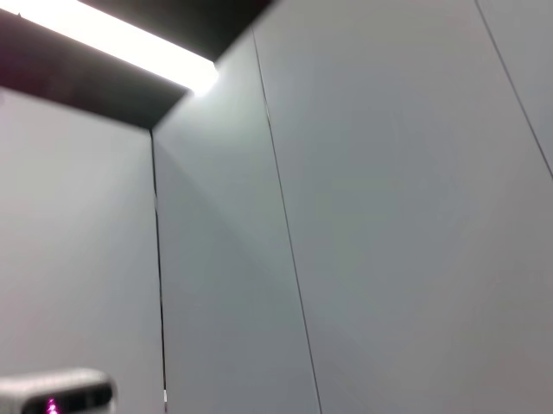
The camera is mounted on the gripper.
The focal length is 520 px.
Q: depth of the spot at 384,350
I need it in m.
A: 0.683 meters
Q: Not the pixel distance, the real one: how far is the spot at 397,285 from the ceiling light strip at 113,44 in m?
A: 1.114 meters
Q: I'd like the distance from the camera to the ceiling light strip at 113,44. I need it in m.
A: 1.435 meters
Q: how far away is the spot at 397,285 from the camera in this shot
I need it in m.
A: 0.680 meters
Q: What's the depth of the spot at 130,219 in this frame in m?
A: 1.141 meters
